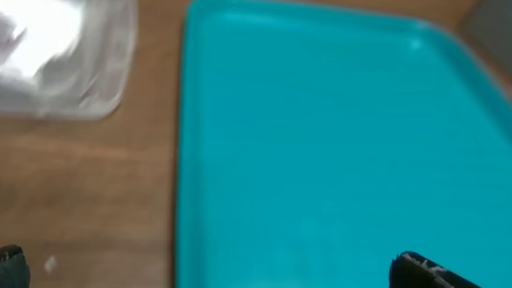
Prompt: Estimate how far the teal tray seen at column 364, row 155 sits to the left or right of the gripper tips. In mm, please.
Response: Right by 116 mm.

Prompt: How far past the fingertips, in the pointing direction, is the teal tray in mm?
Response: 179 mm.

